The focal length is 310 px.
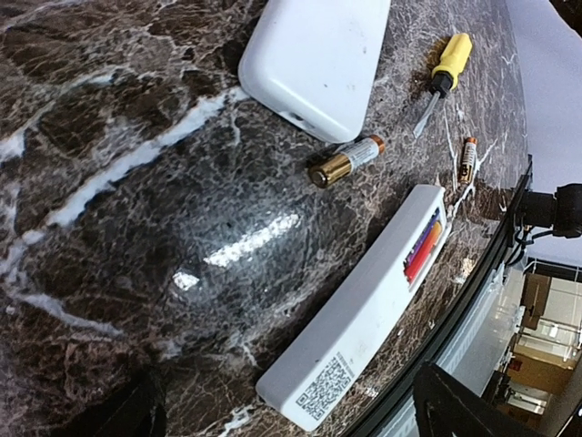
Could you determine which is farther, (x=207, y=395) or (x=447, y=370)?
(x=447, y=370)

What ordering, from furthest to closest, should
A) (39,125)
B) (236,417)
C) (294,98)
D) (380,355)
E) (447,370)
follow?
(447,370) → (380,355) → (236,417) → (294,98) → (39,125)

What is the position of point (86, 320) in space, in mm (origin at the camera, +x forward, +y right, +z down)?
(79, -60, 30)

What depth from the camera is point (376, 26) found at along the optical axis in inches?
4.58

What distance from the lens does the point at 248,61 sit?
0.293ft

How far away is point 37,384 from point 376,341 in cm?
14.3

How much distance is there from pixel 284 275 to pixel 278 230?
0.019m

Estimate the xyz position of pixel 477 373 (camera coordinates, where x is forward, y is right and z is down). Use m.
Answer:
(0.450, 0.359, 0.283)

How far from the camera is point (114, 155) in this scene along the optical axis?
79mm

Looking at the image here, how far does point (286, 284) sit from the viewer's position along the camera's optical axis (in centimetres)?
12.7

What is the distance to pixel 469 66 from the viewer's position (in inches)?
9.49

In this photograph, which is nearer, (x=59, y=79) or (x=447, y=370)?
(x=59, y=79)

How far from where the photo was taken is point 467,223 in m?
0.262

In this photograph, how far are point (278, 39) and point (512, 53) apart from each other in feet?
1.889

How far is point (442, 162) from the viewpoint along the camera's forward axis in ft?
0.681

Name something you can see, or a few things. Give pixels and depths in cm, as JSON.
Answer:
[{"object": "slim white QR-labelled remote", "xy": [355, 338], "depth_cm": 12.7}, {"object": "yellow-handled screwdriver", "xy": [446, 74], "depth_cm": 17.4}, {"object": "broad white rounded remote", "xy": [314, 64], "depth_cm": 9.7}, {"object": "gold-and-copper cylindrical battery", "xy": [346, 161], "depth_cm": 12.5}]

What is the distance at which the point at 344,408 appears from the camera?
0.173 metres
